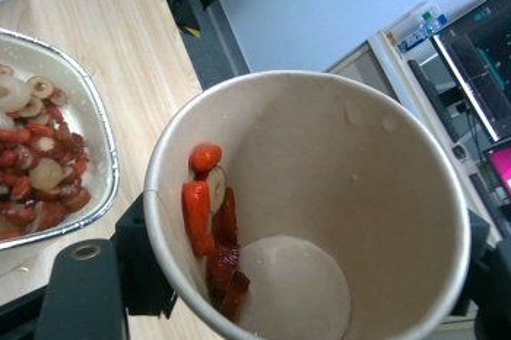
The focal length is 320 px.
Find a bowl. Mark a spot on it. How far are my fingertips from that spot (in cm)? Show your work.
Where the fingertips would meet: at (283, 186), depth ~ 11.2 cm
Bowl: at (342, 180), depth ~ 12.0 cm
Ahead = object depth - fingertip depth = 12.0 - 11.2 = 0.8 cm
Right of the fingertips ~ 2.3 cm
Down from the fingertips ~ -0.2 cm
Distance = sqrt(ahead**2 + right**2 + down**2) = sqrt(0.8**2 + 2.3**2 + (-0.2)**2) = 2.4 cm
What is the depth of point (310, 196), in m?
0.137
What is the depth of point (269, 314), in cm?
12.4
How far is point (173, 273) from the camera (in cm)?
6.1
